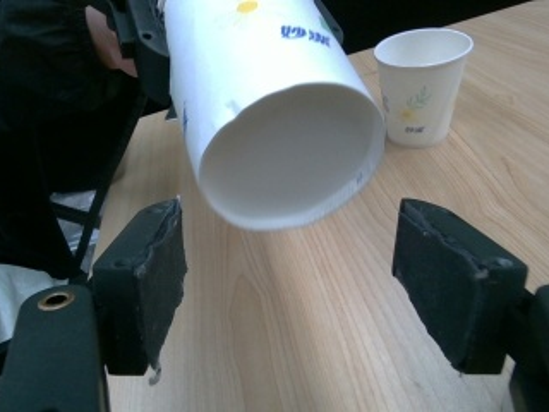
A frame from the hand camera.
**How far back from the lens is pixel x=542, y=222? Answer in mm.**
254

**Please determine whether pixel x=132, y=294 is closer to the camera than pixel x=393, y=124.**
Yep

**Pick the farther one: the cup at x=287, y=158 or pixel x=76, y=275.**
pixel x=76, y=275

